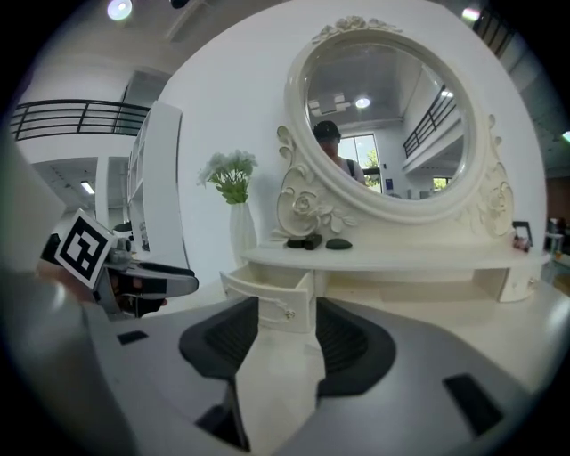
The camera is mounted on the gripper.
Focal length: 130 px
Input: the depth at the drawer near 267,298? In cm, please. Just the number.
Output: 17.0
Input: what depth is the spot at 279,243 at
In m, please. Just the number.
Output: 0.307
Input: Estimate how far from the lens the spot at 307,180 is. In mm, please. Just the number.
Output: 316
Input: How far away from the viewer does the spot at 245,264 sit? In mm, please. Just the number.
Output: 285
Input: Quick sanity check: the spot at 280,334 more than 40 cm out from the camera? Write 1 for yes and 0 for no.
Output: 0
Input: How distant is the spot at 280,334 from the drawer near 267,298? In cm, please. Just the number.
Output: 6.2
